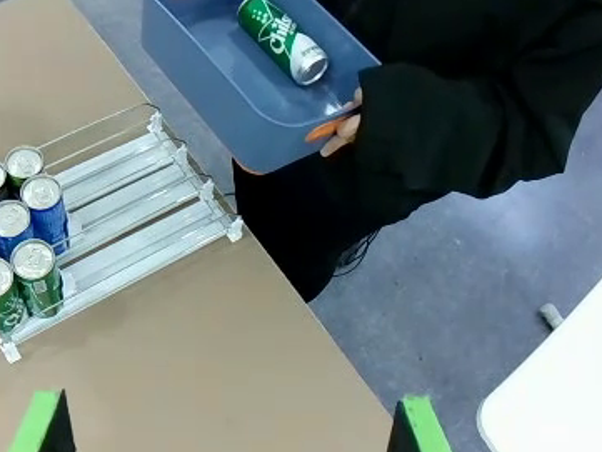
1. Is the spot at x=232, y=422 less than 55 cm from the camera?
[A] Yes [B] No
B
2. Distance of the spot at x=114, y=397 relative to the spot at x=252, y=261?
[A] 28.0 cm [B] 41.4 cm [C] 61.3 cm
A
3. Check if the spot at x=524, y=262 is closer to camera than the spot at x=577, y=62.
[A] No [B] Yes
A
4. how far away is the spot at x=49, y=90 from the camera in this shot
[A] 93.0 cm [B] 191.9 cm [C] 396.2 cm [D] 817.7 cm
A
